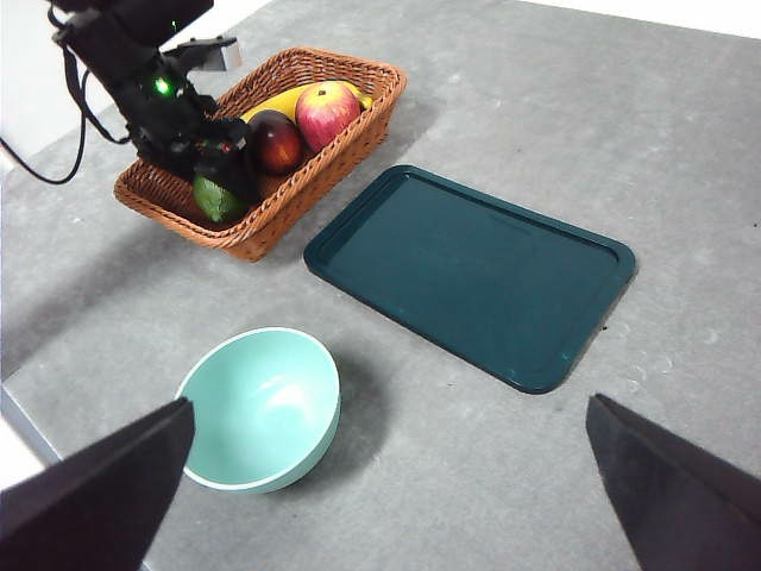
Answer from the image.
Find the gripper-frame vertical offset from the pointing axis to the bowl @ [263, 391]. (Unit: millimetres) down: 160 millimetres
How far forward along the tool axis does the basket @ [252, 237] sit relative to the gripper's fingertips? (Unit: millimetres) about 372 millimetres
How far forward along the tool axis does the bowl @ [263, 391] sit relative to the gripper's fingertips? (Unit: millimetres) about 258 millimetres
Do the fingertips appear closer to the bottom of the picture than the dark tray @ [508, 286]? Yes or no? yes
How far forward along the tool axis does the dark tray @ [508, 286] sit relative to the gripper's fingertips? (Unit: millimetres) about 317 millimetres
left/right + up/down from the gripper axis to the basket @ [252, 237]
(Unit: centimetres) left: 13 centimetres, down: 7 centimetres
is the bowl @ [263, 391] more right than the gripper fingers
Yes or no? no
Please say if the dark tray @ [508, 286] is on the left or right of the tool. right
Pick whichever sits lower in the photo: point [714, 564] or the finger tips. point [714, 564]
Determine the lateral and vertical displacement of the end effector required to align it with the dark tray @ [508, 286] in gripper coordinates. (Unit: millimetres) right: 100 millimetres, down: 94 millimetres
